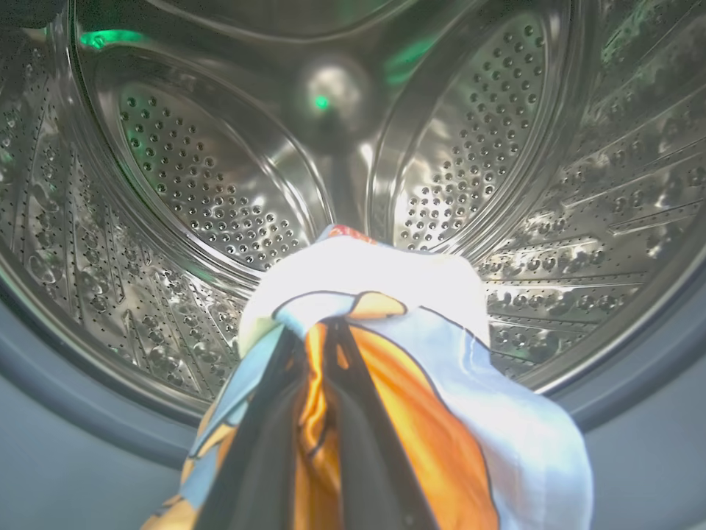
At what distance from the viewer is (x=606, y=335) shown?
0.649 ft

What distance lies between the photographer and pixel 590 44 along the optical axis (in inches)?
14.35

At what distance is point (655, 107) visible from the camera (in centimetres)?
30.6

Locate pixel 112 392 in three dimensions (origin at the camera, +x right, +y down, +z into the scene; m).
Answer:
(-0.115, 0.061, 0.160)

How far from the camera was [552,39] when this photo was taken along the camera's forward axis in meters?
0.384

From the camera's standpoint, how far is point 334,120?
376 mm

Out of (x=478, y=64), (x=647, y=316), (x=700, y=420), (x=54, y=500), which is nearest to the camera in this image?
(x=54, y=500)

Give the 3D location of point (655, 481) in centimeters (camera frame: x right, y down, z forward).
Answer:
(12.1, 8.7, 14.1)

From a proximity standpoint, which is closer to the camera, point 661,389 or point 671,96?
point 661,389

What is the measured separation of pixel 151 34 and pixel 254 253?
253 mm

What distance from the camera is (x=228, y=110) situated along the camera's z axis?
368mm

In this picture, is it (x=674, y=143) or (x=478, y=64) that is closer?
(x=674, y=143)

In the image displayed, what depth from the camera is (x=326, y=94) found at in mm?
364

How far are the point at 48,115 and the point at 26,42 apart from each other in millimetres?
58

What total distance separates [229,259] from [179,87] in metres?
0.203

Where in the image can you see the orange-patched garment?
(414, 294)

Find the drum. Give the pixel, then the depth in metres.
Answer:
(186, 183), 0.408 metres

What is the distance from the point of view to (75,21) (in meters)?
0.307

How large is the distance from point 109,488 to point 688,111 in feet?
1.422
